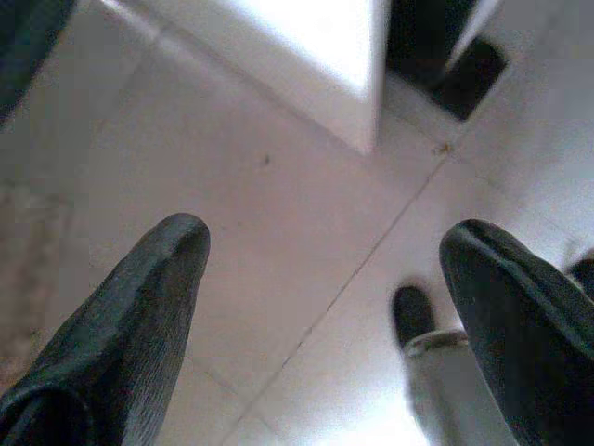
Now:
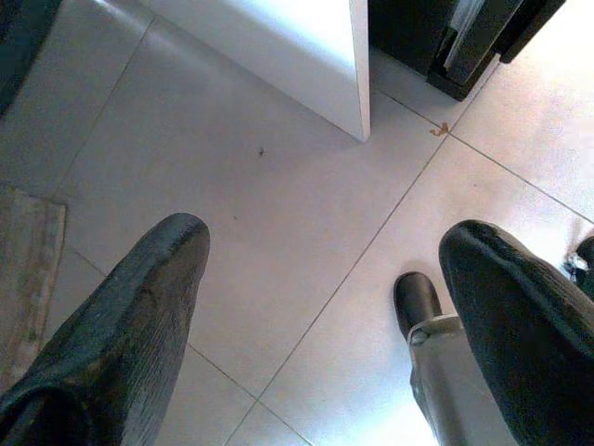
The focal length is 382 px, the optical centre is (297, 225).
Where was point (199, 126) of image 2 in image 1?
[205, 133]
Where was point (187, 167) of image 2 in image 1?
[192, 172]
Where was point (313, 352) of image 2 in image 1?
[309, 360]
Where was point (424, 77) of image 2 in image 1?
[429, 95]
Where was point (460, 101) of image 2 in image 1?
[463, 120]
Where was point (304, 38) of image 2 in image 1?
[323, 58]
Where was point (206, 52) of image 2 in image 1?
[216, 60]
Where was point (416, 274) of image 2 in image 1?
[413, 289]
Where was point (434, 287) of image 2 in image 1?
[431, 303]
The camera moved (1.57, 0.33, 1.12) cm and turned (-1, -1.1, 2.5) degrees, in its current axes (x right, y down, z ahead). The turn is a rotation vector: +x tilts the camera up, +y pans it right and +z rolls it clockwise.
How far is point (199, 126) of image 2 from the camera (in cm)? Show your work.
In image 1: (205, 133)
Lens distortion: small
Without the rotation = (205, 133) rotated by (1, 1.1, -2.5) degrees = (208, 130)
Disparity in x = 208 - 199 = 9 px, too small to triangulate
Depth ≈ 70.2 cm
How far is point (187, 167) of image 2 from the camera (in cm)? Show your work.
In image 1: (192, 172)
Lens distortion: small
Without the rotation = (192, 172) rotated by (1, 1.1, -2.5) degrees = (197, 170)
Disparity in x = 197 - 187 = 10 px
Pixels from centre = 197 - 297 = -100 px
Depth = (focal length · move right - pixels from centre · move ahead) / disparity = (382 · 1.57 - (-100) · 1.12) / 10 = (599.74 - (-112)) / 10 = 711.74 / 10 = 71.2 cm
